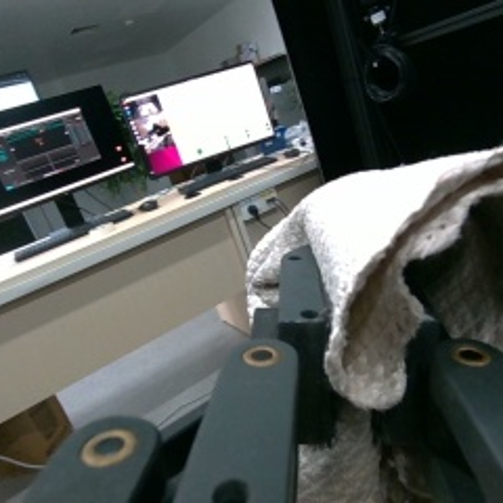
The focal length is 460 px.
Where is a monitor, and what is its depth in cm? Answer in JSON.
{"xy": [28, 151], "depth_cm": 171.3}
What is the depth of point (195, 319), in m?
2.564
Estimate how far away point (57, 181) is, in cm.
179.2
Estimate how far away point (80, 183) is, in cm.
184.4
